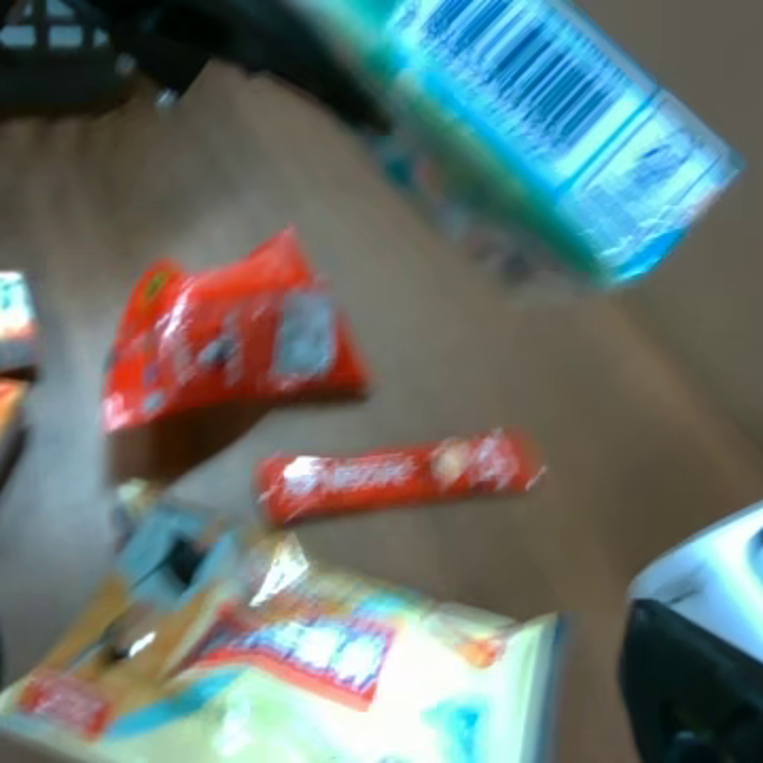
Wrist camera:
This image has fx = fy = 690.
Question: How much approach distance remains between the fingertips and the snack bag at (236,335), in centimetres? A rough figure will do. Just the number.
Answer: 25

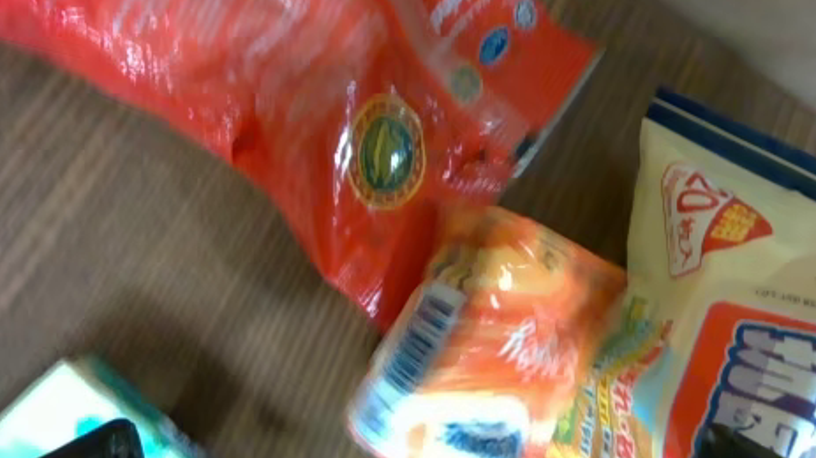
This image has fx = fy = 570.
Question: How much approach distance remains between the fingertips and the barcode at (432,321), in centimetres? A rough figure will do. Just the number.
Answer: 5

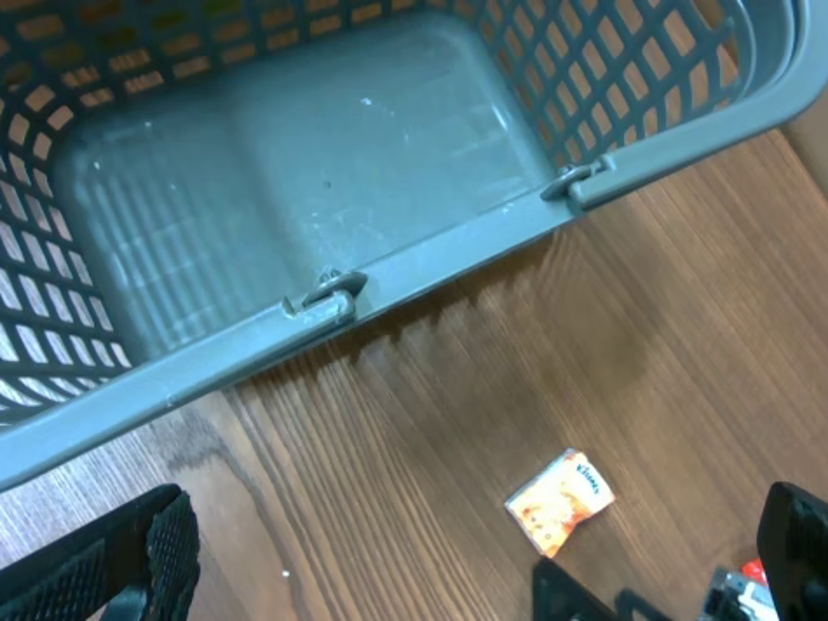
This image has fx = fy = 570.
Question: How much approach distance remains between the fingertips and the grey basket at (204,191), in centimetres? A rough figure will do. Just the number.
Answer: 36

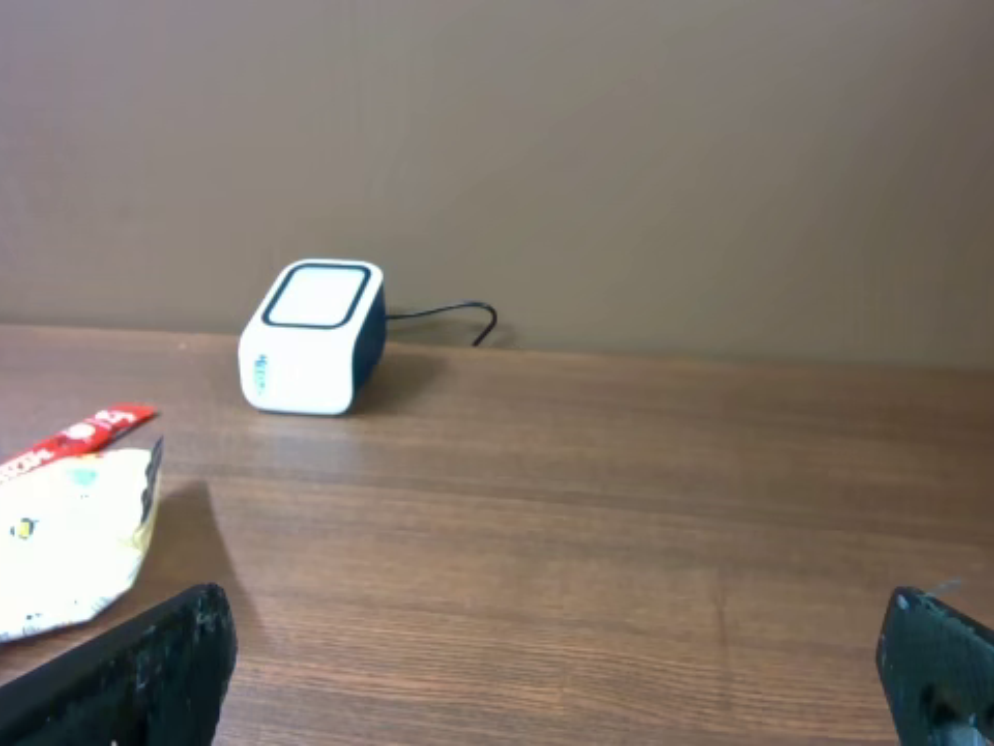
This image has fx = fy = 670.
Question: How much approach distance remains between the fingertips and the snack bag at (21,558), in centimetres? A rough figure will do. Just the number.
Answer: 17

